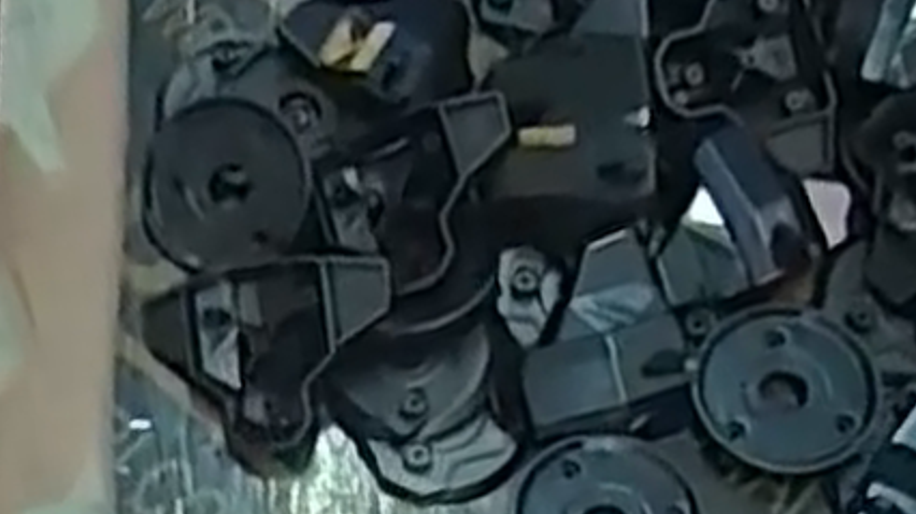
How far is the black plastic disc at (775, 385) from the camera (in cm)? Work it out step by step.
Edge pixels: (690, 395), (882, 395)
Real size ≈ 4.6 cm
Size in the image = 882 - 690 = 192 px
Focal length ≈ 1600 px
Depth = focal length · real size / size in the image = 1600 · 4.6 / 192 = 38.3 cm
